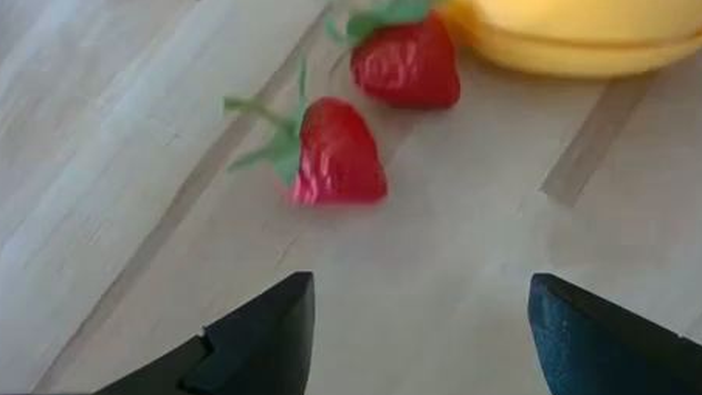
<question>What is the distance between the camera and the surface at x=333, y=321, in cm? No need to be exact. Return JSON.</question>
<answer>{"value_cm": 16}</answer>
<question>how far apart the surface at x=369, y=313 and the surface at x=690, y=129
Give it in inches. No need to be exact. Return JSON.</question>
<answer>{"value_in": 5}</answer>
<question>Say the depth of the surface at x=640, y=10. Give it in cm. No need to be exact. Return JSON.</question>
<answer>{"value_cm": 13}</answer>
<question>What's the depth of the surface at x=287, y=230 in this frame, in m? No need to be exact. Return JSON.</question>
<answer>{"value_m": 0.16}</answer>
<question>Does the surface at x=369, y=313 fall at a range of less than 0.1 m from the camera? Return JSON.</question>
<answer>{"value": false}</answer>
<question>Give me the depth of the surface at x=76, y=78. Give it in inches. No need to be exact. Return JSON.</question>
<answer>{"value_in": 7}</answer>
